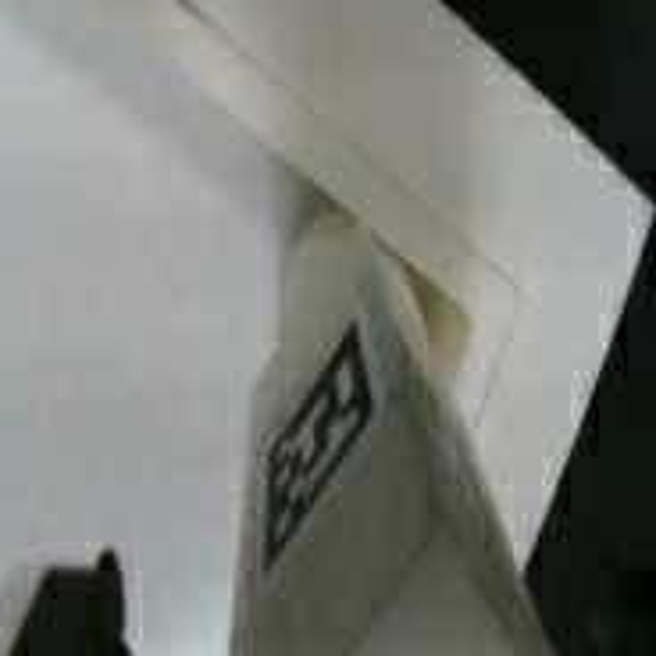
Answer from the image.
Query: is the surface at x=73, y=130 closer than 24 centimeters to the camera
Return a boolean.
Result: True
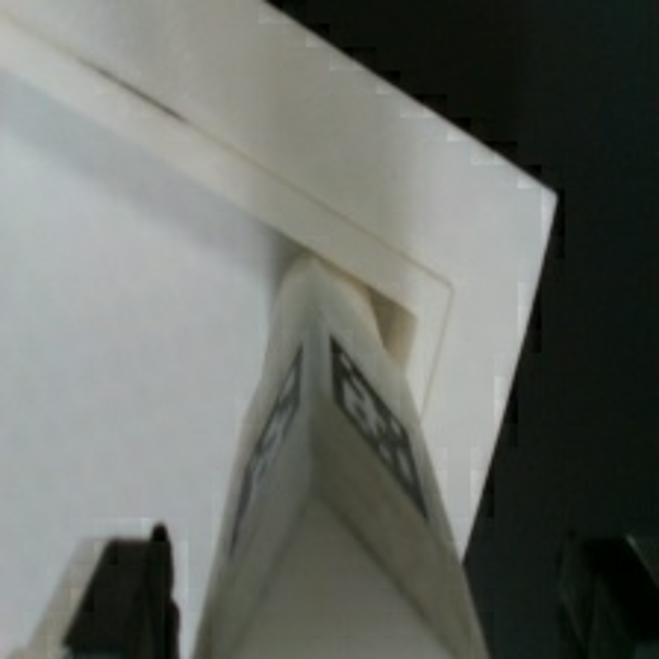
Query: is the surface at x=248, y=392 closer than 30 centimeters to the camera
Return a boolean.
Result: True
